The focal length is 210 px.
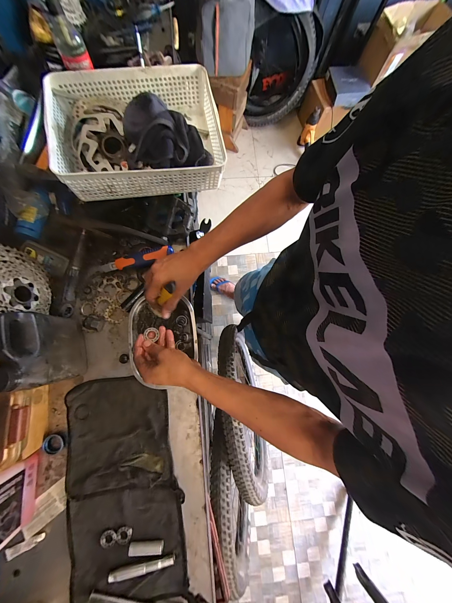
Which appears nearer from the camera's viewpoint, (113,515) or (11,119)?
(113,515)

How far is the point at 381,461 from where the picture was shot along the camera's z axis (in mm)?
200

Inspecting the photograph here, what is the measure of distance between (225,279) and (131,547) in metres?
1.190

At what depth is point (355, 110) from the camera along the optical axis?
24.7cm

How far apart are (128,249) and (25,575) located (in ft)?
2.260

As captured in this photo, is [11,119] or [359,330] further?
[11,119]

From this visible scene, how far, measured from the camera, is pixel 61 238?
0.530 metres

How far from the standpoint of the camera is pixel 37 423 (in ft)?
1.438

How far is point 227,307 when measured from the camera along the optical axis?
1390 millimetres

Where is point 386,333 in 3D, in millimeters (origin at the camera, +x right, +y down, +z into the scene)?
(130, 26, 174)

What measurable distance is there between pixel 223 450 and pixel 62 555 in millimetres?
406

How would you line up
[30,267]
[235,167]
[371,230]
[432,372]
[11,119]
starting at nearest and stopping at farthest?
[432,372] → [371,230] → [30,267] → [11,119] → [235,167]

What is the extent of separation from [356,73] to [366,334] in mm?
2063

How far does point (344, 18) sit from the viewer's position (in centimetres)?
123.6

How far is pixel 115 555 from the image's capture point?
1.402 feet

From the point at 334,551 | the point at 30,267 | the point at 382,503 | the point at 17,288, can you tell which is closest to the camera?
the point at 382,503

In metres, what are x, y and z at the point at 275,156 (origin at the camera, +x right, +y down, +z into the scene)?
(0.366, -1.074, 1.594)

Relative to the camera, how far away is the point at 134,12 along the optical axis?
693mm

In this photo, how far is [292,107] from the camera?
1513 mm

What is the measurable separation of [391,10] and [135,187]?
2.024 metres

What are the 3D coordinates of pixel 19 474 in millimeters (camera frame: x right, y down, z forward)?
(-394, 329, 409)

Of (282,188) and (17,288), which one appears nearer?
(282,188)

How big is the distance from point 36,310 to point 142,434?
13.63 inches
